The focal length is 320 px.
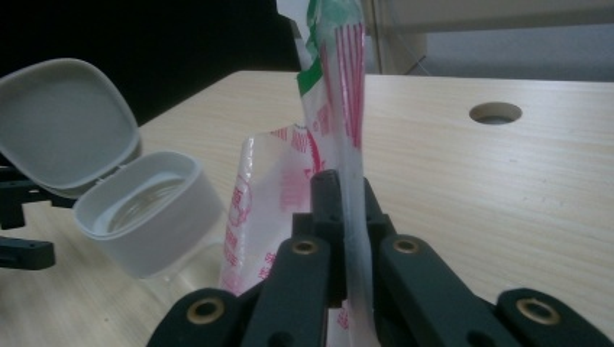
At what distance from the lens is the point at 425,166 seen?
0.991 ft

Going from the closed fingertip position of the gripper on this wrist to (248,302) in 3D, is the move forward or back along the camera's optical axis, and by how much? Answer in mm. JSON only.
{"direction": "back", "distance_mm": 51}

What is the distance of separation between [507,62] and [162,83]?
175.5cm

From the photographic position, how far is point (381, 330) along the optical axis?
0.07 meters

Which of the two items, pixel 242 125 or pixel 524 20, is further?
pixel 524 20

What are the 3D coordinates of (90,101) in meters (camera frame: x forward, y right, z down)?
(0.211, -0.146, -0.048)

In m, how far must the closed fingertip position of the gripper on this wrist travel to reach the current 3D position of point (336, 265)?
0.04

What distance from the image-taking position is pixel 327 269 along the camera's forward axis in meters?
0.07

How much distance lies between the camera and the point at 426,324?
2.01 inches

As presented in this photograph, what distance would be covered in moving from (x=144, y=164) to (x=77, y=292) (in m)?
0.16

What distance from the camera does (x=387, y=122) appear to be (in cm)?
38.4

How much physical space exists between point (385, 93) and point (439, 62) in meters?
1.73

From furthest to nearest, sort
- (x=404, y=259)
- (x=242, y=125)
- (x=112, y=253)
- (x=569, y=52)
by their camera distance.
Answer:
(x=569, y=52), (x=242, y=125), (x=112, y=253), (x=404, y=259)

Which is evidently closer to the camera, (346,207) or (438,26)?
(346,207)

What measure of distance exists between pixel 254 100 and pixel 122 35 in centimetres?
45.2

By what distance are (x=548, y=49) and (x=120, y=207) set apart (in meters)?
2.19

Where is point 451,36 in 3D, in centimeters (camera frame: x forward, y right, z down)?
(217.0, 100.2, -94.9)

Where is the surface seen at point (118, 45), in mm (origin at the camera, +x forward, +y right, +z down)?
(742, -448, -305)

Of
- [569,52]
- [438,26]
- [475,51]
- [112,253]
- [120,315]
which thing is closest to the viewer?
[112,253]

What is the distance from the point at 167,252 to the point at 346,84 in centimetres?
15.2

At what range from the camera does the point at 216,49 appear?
1002mm

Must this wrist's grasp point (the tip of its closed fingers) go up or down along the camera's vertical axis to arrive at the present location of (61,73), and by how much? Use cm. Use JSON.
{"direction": "up", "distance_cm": 7.0}

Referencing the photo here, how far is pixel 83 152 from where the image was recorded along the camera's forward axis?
0.21 m

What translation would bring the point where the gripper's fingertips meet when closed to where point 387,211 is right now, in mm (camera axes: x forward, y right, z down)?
(156, 60, 26)

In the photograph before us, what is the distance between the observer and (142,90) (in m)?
0.81

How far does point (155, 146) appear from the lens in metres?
0.50
